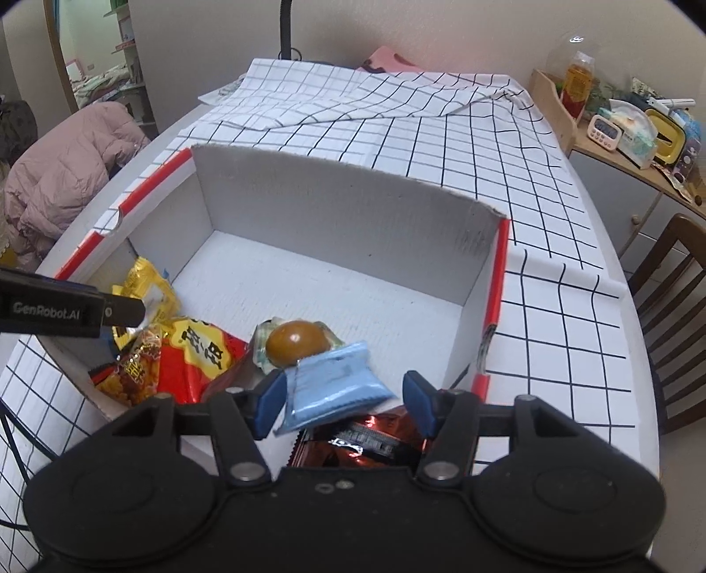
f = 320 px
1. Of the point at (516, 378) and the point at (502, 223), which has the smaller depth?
the point at (502, 223)
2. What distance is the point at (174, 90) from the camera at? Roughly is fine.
approx. 87 cm
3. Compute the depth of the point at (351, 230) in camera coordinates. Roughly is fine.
approx. 27 cm
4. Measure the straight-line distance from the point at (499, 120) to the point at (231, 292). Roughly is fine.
approx. 57 cm
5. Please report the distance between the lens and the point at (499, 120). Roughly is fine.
approx. 51 cm
